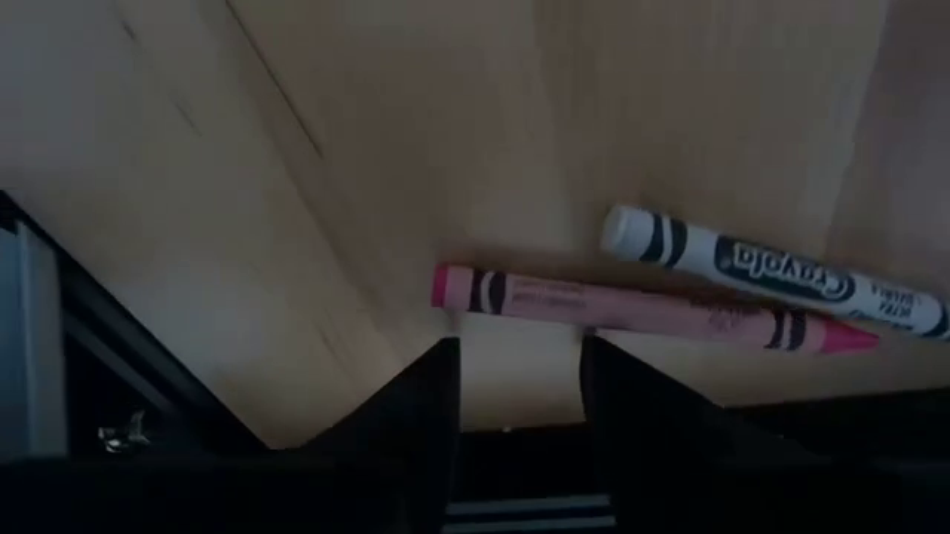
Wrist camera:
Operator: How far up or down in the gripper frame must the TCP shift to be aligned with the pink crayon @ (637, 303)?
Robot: 1.8 cm up
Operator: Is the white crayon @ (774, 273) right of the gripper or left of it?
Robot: right
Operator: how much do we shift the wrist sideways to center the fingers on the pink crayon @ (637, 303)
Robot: 1.9 cm to the right
